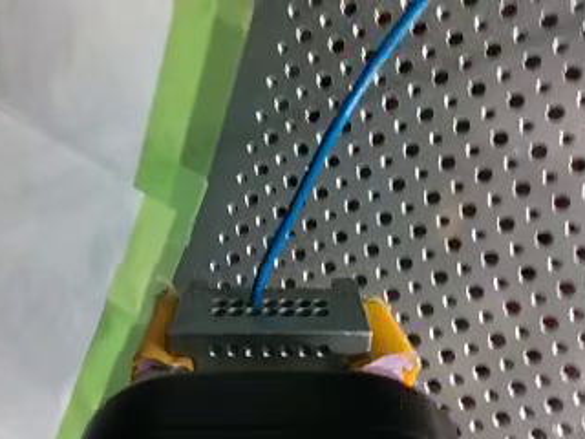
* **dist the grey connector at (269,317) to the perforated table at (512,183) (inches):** 9
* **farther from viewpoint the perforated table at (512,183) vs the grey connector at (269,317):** perforated table
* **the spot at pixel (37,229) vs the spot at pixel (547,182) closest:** spot at pixel (547,182)
